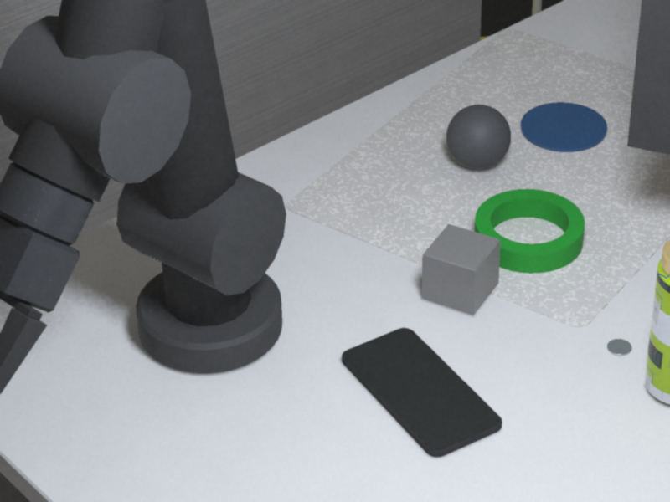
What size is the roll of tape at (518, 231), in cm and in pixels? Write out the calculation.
True size ~ 10.5 cm
Edges: (474, 231), (584, 231)
Apparent size = 584 - 474 = 110 px
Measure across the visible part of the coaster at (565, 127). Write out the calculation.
True size ~ 9.2 cm
Edges: (520, 127), (606, 127)
Apparent size = 606 - 520 = 86 px
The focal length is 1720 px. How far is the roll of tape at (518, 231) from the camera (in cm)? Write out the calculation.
Depth = focal length * true size / apparent size = 1720 * 10.5 / 110 = 164.2 cm
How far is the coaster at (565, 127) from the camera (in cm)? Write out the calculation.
Depth = focal length * true size / apparent size = 1720 * 9.2 / 86 = 184.0 cm
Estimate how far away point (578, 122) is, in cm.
184.4
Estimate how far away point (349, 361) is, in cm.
153.4
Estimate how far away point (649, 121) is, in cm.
155.3
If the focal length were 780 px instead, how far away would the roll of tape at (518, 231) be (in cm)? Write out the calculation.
Depth = focal length * true size / apparent size = 780 * 10.5 / 110 = 74.5 cm
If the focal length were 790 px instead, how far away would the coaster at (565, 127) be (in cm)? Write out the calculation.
Depth = focal length * true size / apparent size = 790 * 9.2 / 86 = 84.5 cm
